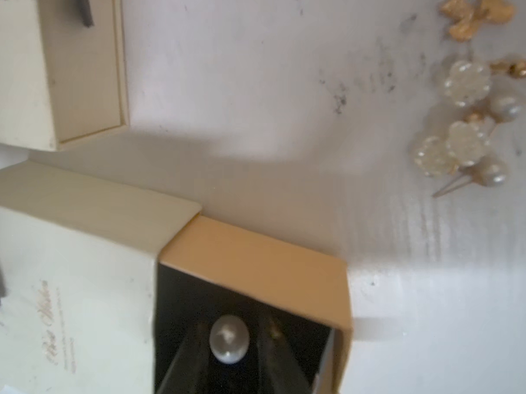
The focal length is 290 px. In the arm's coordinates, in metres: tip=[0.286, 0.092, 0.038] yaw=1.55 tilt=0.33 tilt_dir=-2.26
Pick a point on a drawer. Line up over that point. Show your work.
Drawer: at (260, 258)
Where the gripper would land: (243, 284)
Gap right in the picture ≈ 0.009 m
Gap up in the picture ≈ 0.022 m
Picture right, in the arm's axes = (cos(yaw), sin(yaw)) = (cos(1.55), sin(1.55)) = (0.021, 1.000)
Picture up, in the arm's axes = (-sin(yaw), cos(yaw)) = (-1.000, 0.021)
Move = gap right · picture right + gap up · picture up = 0.009 · (0.021, 1.000) + 0.022 · (-1.000, 0.021) = (-0.022, 0.009) m
New position = tip + move = (0.286, 0.092) + (-0.022, 0.009) = (0.264, 0.101) m
Length of the move = √((-0.022)² + 0.009²) = 0.024 m
Already lined up (within 0.02 m)? 0.024 ≥ 0.02, so no
